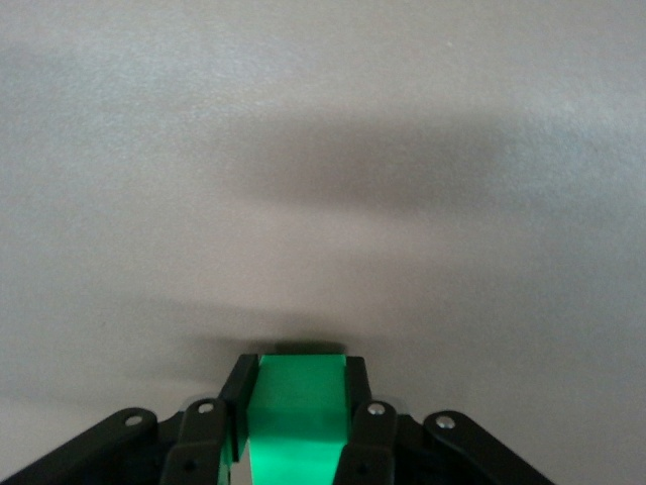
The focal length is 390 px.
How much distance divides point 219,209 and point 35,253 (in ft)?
0.244

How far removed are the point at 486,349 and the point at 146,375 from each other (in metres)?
0.140

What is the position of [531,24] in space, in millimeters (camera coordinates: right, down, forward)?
(65, -70, 123)

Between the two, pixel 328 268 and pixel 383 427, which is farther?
pixel 328 268

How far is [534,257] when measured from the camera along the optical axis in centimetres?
14.5

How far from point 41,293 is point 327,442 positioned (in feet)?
0.409

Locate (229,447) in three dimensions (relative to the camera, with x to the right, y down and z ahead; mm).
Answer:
(-29, 61, 118)

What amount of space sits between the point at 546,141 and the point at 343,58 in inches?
2.94

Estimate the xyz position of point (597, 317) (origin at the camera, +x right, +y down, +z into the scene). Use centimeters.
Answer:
(10.6, 2.8, 15.1)

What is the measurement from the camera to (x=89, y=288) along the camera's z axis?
0.152 metres

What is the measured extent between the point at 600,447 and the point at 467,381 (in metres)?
0.069

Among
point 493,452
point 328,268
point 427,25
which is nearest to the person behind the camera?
point 493,452

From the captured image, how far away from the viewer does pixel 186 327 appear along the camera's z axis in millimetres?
156

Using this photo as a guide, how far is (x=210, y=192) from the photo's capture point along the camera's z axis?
0.140 metres

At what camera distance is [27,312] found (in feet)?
0.511

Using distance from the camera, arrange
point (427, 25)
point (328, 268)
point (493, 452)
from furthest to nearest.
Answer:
point (328, 268) → point (427, 25) → point (493, 452)

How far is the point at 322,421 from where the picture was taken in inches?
4.83

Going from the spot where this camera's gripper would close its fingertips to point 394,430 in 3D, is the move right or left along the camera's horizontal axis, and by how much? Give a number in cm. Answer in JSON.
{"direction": "right", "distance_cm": 2.9}

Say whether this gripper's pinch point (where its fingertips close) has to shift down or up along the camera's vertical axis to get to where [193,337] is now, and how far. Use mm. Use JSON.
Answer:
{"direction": "up", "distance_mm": 26}

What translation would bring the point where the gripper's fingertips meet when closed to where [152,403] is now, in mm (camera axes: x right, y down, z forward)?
(-64, 5, 2)

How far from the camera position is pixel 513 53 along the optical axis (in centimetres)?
12.5

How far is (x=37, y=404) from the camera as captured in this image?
0.168 meters

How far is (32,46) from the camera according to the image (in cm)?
12.8

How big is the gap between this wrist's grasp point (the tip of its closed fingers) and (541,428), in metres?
0.104

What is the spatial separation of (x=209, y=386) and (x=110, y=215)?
7.9 cm

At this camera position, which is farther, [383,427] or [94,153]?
[94,153]
